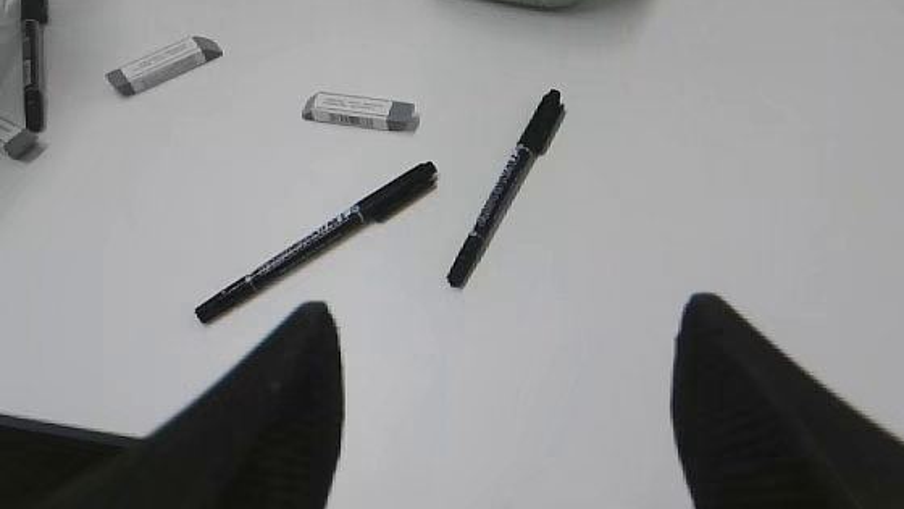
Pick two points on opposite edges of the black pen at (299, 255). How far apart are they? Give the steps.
Real size ≈ 13.6 cm
Edges: (199, 319), (434, 171)
Apparent size = √((434 − 199)² + (319 − 171)²) = 278 px
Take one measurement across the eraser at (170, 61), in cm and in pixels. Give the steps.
Real size ≈ 6.1 cm
Edges: (114, 87), (213, 42)
Apparent size = √((213 − 114)² + (87 − 42)²) = 109 px
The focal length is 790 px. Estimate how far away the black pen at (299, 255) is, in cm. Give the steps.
Depth = focal length × real size / apparent size = 790 × 13.6 / 278 = 38.6 cm
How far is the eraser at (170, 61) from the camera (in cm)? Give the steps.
Depth = focal length × real size / apparent size = 790 × 6.1 / 109 = 44.2 cm
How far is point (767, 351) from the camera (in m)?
0.101
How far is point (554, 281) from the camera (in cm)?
39.2
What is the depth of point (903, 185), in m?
0.429
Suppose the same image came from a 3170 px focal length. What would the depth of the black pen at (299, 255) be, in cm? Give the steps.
Depth = focal length × real size / apparent size = 3170 × 13.6 / 278 = 155.1 cm
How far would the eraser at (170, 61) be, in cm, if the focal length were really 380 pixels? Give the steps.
Depth = focal length × real size / apparent size = 380 × 6.1 / 109 = 21.3 cm
